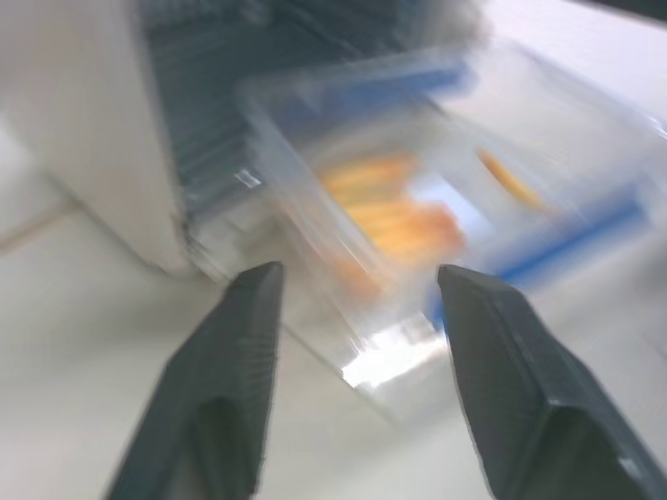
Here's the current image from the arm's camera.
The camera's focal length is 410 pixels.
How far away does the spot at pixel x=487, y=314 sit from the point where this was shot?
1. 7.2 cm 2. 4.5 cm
1.

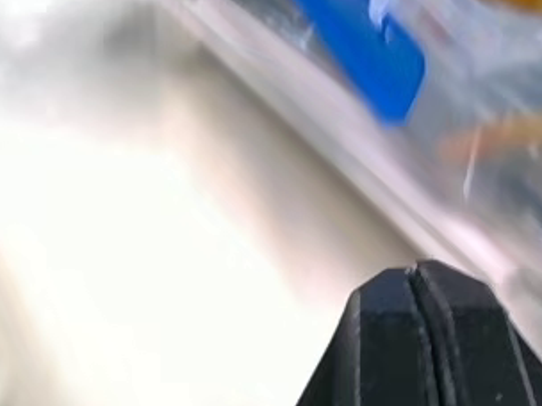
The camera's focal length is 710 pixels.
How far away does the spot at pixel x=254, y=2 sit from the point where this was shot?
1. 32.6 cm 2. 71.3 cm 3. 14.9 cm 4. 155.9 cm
1.

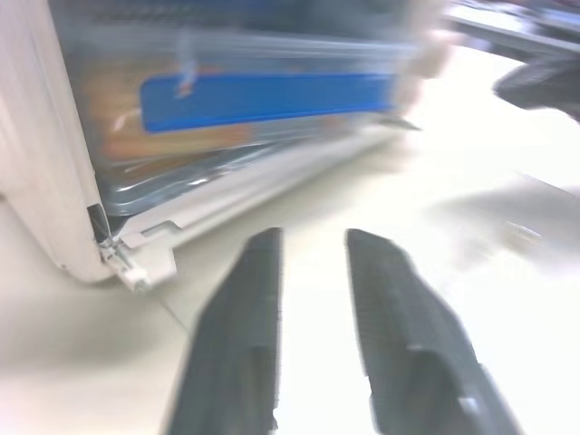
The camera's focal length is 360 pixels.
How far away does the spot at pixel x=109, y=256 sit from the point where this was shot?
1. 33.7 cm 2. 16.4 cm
2.

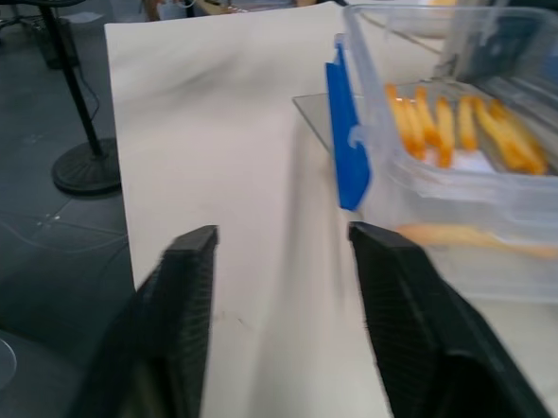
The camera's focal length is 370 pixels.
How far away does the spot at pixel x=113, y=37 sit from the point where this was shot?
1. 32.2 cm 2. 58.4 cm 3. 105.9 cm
2.

